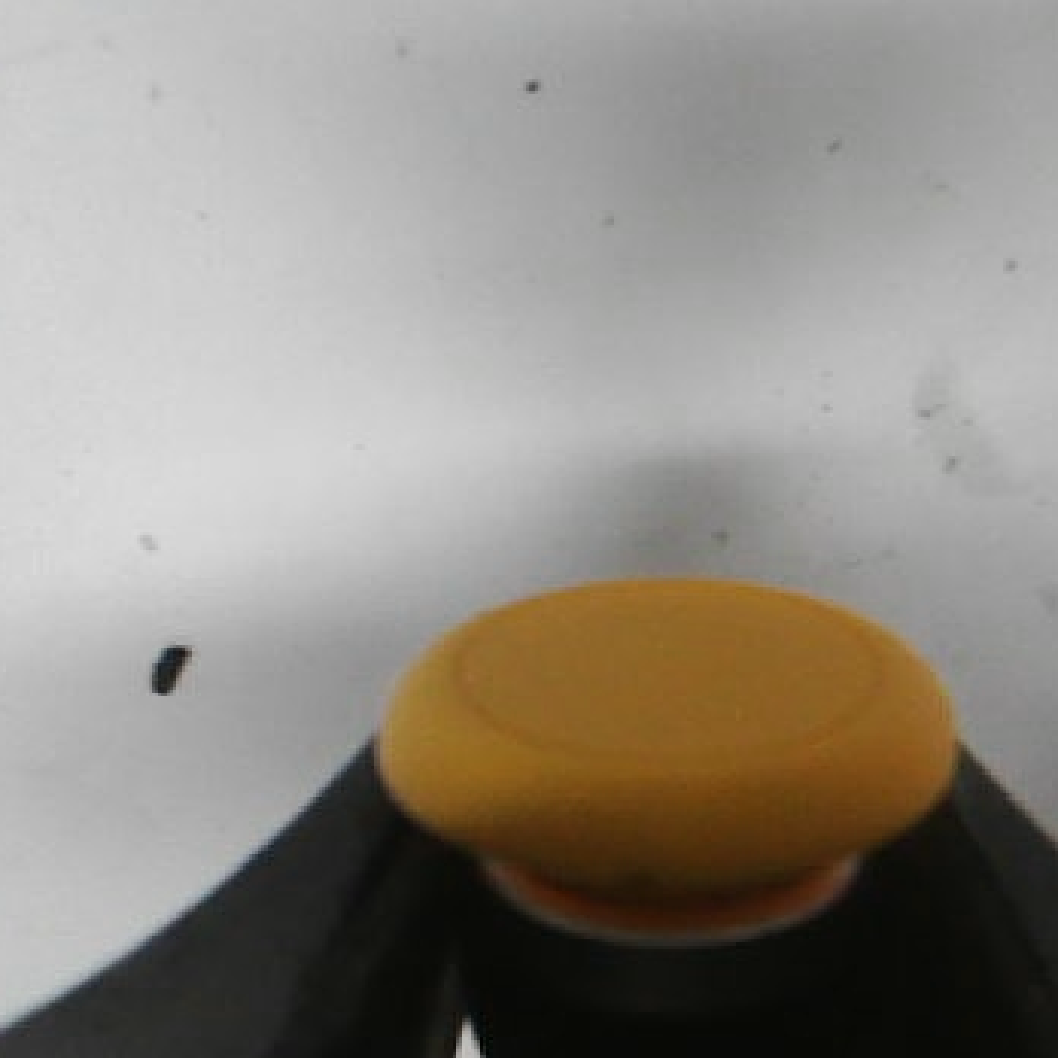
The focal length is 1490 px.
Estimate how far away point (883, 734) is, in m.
0.098
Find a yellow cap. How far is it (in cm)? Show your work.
Position in the image: (667, 734)
Edges: (381, 741), (956, 741)
Span in pixels = 956 - 381 = 575 px
True span ≈ 3.9 cm
Depth = focal length · true span / span in pixels = 1490 · 3.9 / 575 = 10.1 cm
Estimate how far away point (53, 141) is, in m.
0.149
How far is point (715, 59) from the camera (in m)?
0.149
